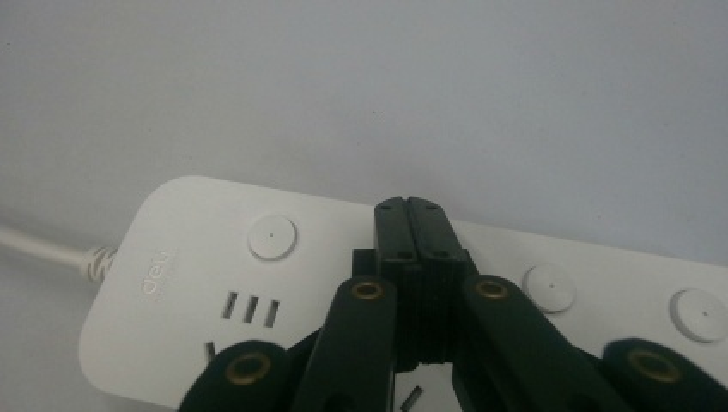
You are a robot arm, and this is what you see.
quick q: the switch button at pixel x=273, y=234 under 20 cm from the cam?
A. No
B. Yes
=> B
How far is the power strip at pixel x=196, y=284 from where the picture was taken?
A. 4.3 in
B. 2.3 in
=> A
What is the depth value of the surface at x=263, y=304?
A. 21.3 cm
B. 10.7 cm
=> B
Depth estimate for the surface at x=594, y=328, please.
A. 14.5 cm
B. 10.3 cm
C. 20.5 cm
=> B
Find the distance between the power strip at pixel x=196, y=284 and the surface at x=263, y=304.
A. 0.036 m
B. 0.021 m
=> B
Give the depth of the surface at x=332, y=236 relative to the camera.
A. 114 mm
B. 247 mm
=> A
